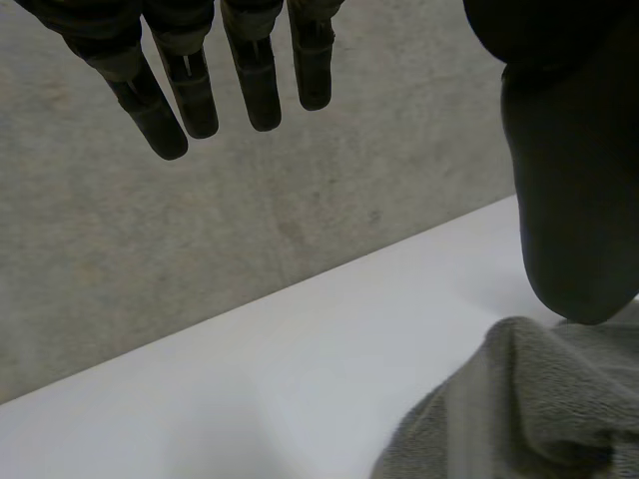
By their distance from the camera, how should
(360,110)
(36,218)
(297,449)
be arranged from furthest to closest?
(360,110) → (36,218) → (297,449)

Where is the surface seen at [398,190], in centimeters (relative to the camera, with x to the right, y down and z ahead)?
(16.3, -10.9, 81.4)

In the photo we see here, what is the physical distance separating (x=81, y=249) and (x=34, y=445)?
0.877ft

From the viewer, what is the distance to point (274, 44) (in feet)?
2.12

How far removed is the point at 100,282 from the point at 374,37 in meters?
0.64

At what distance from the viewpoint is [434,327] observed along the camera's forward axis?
550 millimetres

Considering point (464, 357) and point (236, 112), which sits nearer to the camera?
point (464, 357)

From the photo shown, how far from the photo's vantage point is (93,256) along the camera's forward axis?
1.985 feet

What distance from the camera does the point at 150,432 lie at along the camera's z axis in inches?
18.61

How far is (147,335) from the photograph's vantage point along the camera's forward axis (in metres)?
0.67

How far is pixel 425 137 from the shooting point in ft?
2.67

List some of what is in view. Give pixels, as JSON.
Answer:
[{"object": "towel", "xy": [529, 409]}]

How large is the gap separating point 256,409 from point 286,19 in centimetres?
59.9

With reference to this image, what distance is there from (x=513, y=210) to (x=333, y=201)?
41.3 centimetres

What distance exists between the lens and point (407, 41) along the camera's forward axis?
748 millimetres

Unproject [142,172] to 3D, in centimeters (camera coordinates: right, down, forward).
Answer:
(-27.7, -11.0, 60.7)

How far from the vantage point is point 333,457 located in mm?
391

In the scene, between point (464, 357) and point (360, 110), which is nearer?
point (464, 357)
